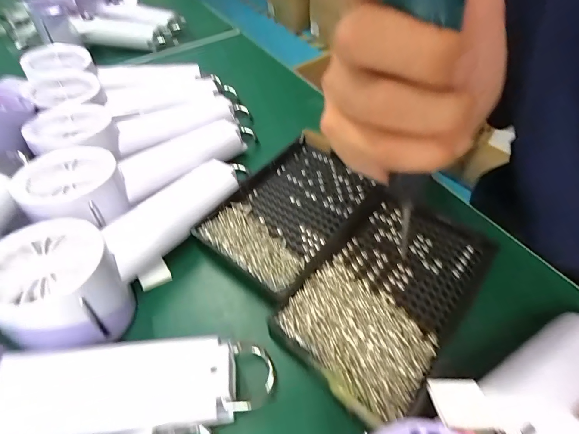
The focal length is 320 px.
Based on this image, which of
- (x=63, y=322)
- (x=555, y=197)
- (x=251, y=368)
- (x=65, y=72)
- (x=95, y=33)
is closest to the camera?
(x=63, y=322)

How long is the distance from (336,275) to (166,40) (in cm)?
43.8

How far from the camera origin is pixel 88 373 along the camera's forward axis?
0.540 feet

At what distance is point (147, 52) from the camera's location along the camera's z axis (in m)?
0.46

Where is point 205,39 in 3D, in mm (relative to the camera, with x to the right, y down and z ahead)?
(-130, -273, 486)

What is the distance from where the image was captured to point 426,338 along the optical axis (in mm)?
182

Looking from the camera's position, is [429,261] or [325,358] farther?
[429,261]

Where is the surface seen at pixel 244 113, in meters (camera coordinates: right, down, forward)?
(-0.050, -0.116, 0.353)

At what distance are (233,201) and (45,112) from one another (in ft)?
0.57

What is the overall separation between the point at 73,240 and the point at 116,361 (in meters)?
0.07

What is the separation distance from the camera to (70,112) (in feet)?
0.88

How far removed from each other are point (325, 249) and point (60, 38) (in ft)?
1.58

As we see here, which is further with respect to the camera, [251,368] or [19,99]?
[19,99]

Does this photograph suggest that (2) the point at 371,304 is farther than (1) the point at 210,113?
No

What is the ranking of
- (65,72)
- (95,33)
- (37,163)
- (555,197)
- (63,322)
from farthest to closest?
(95,33), (65,72), (555,197), (37,163), (63,322)

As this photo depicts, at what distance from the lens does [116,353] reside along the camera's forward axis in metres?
0.17

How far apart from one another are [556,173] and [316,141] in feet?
0.64

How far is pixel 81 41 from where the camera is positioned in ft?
1.46

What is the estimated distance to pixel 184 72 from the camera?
36.2cm

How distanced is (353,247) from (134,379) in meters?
0.15

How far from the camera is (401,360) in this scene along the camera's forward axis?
17.1 centimetres

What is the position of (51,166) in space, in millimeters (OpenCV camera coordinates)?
(-170, -36, 225)

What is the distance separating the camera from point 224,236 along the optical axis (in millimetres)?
230
